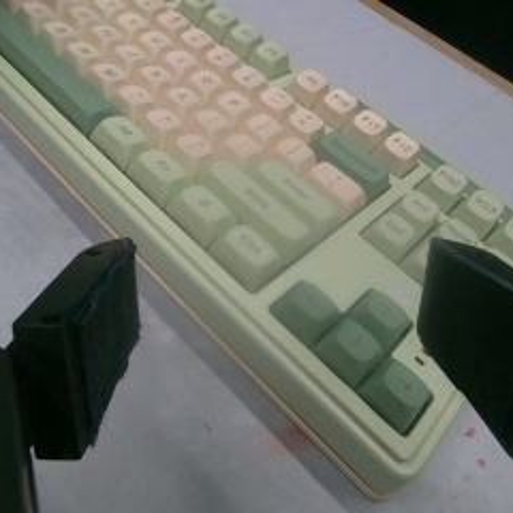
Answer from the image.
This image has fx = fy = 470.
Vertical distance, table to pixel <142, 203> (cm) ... 2.1
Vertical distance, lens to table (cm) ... 14.5
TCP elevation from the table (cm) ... 6.1
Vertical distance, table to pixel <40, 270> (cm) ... 0.0
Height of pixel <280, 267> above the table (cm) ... 2.5
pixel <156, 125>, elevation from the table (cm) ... 3.0
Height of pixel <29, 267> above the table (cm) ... 0.0
